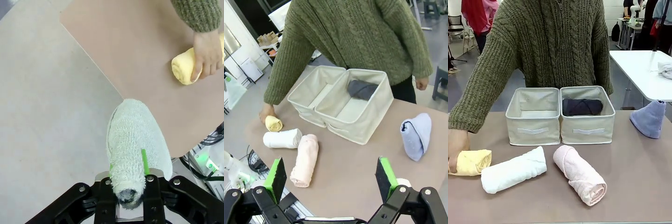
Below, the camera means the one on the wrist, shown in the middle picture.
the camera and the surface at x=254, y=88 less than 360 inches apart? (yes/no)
yes
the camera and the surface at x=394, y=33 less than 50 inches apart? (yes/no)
yes
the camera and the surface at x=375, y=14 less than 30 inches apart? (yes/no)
yes
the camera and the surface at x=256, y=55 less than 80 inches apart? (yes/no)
no
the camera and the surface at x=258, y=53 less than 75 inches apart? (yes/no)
no
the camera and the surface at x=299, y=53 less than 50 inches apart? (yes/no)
yes
